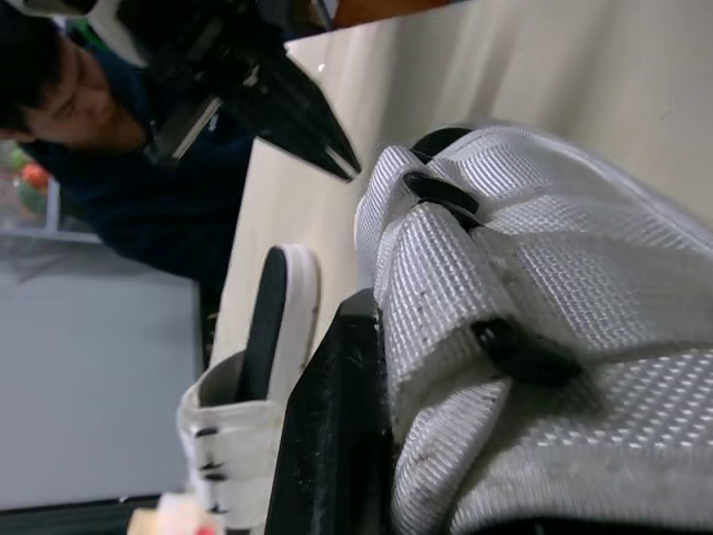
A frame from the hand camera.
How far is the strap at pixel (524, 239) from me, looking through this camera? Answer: 7.3 centimetres
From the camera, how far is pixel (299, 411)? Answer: 6.2 centimetres
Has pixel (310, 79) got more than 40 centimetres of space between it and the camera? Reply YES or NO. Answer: NO
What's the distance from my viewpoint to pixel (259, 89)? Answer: 17.1 centimetres
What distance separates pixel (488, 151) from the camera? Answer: 10.0 centimetres
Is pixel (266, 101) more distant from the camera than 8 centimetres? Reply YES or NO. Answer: YES
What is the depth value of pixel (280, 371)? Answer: 32.4 centimetres
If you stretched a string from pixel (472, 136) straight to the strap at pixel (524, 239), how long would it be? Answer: 4.8 centimetres
